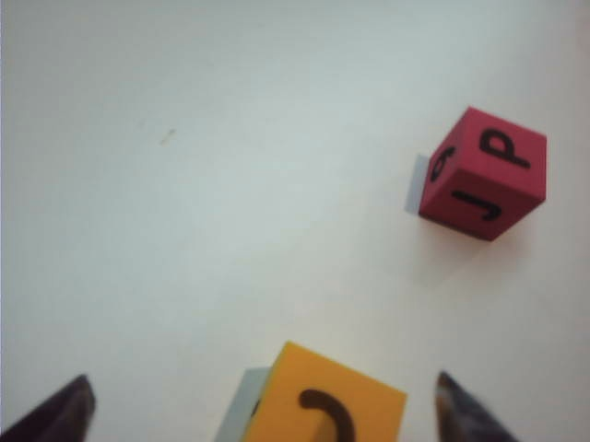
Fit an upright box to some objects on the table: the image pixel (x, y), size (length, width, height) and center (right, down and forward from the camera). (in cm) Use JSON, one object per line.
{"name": "red cube", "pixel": [489, 172], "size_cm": [5.2, 5.1, 5.1], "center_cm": [11.1, -2.6, 25.4]}

